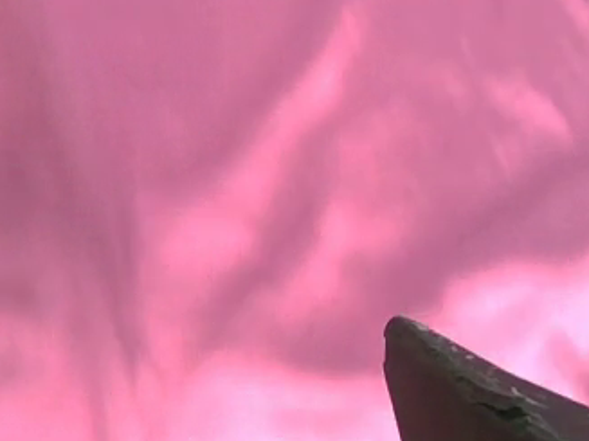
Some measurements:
Operator: How far must I push the gripper forward so the fingertips line up with the red cloth at pixel (280, 83)? (Unit: cm)
Robot: 15.1 centimetres
Operator: Give the horizontal offset in the image from the fingertips to the red cloth at pixel (280, 83). (Unit: cm)
Robot: 3.3 centimetres right
